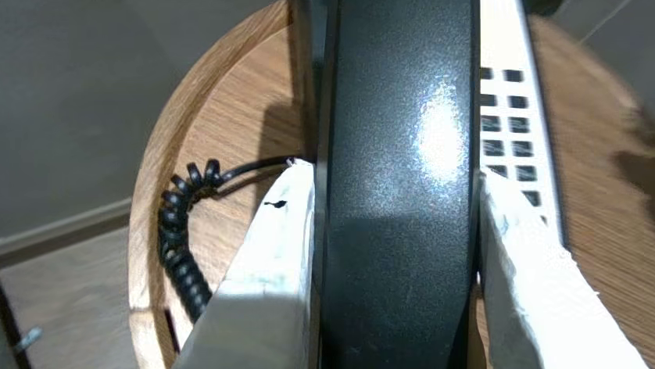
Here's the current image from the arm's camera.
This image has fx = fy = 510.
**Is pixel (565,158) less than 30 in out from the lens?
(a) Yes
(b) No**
(a) Yes

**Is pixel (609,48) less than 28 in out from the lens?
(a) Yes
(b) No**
(b) No

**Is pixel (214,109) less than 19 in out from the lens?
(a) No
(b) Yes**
(b) Yes

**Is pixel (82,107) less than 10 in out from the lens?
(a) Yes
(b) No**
(b) No

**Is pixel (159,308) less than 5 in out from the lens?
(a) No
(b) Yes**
(a) No

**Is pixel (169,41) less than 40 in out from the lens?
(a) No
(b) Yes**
(b) Yes

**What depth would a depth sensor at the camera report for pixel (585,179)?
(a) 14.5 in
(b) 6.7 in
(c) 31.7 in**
(a) 14.5 in

